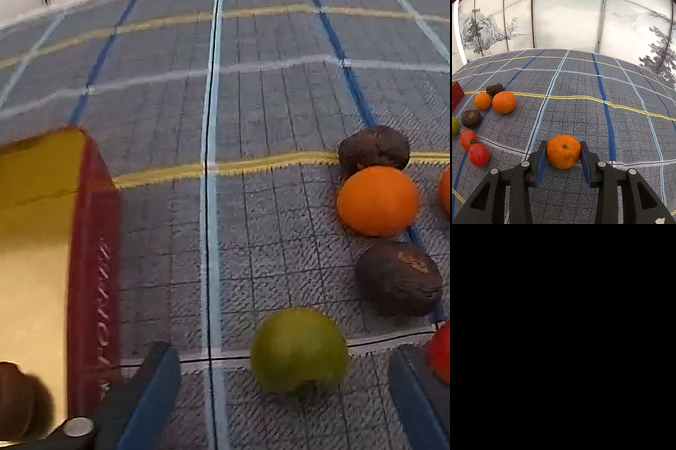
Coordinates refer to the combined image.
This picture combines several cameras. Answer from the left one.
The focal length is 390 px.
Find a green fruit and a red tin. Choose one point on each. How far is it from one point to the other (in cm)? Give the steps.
Green fruit: pixel (298, 349), depth ≈ 13.0 cm
Red tin: pixel (94, 262), depth ≈ 14.7 cm
Gap in the image plane ≈ 8.8 cm
Depth gap = 14.7 − 13.0 = 1.7 cm
Total distance = √(gap in the image plane² + depth gap²) = √(8.8² + 1.7²) = 9.0 cm
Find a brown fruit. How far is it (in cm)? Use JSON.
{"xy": [2, 398], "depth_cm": 12.4}
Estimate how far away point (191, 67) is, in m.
0.276
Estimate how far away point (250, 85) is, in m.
0.261
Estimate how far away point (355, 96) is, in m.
0.255
